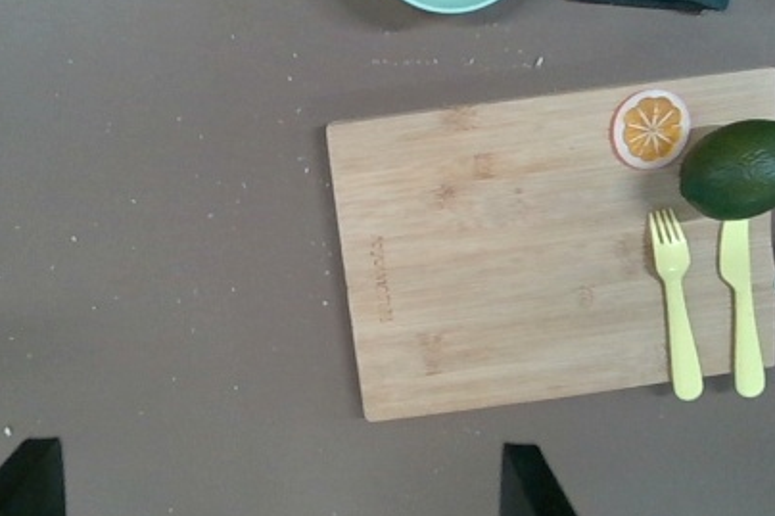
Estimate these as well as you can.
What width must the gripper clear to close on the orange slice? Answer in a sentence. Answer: That'd be about 5.6cm.
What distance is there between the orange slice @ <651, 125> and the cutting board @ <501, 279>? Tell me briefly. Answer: ~15.5cm
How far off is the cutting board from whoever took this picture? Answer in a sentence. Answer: That's 56.0cm.
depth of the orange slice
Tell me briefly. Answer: Close to 53.3cm.
